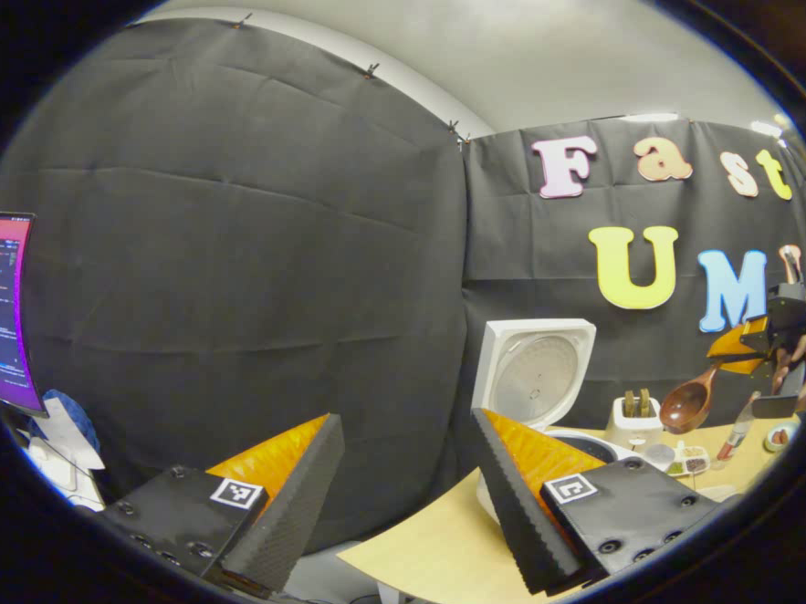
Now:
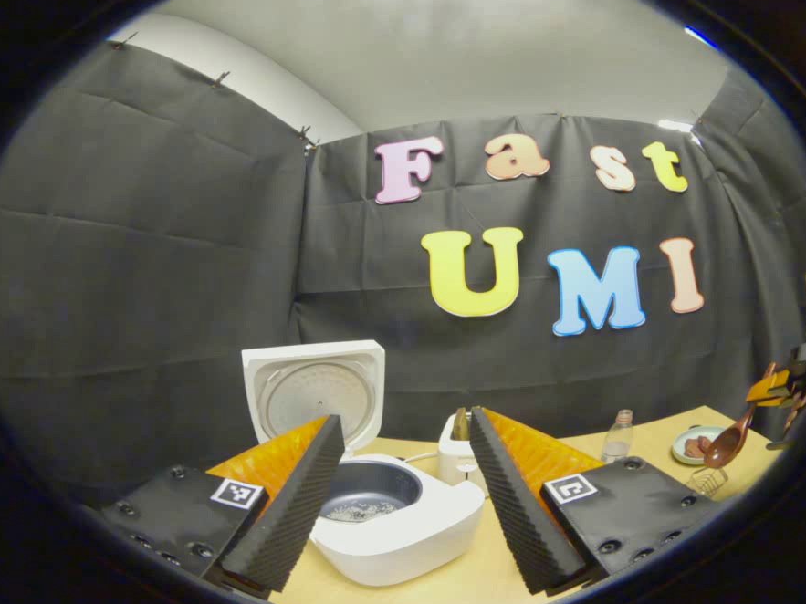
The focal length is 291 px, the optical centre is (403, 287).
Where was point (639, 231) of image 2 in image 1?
[765, 236]
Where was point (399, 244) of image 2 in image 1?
[566, 237]
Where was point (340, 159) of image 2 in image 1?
[496, 153]
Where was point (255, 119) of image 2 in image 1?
[412, 110]
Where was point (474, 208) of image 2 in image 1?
[632, 207]
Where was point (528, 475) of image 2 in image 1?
on the gripper
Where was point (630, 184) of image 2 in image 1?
[754, 191]
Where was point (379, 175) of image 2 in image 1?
[540, 171]
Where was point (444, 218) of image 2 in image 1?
[607, 215]
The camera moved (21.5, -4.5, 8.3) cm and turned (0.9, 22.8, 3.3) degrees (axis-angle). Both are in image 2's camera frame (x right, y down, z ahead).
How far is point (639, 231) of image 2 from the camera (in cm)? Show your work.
Match in image 1: (765, 236)
Lens distortion: too large to triangulate
Depth by eye ≈ 79.1 cm
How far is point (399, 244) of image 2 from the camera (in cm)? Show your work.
Match in image 1: (566, 237)
Lens distortion: too large to triangulate
Depth by eye ≈ 109.9 cm
